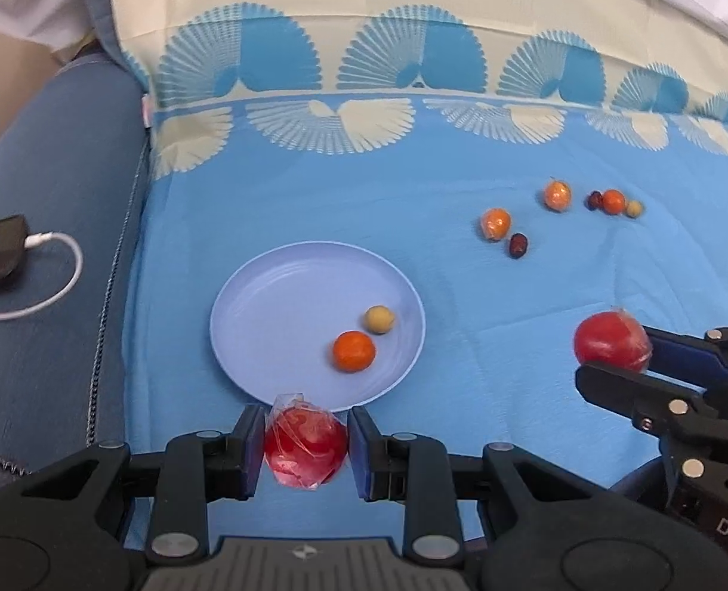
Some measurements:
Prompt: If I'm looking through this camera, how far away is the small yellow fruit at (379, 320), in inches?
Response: about 16 inches

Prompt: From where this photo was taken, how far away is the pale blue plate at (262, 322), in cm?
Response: about 42 centimeters

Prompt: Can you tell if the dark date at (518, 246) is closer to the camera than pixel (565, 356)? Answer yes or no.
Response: no

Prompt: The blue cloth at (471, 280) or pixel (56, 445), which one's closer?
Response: pixel (56, 445)

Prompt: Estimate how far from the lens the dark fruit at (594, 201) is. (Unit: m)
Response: about 0.58 meters

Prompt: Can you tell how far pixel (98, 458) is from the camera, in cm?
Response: about 8 centimeters

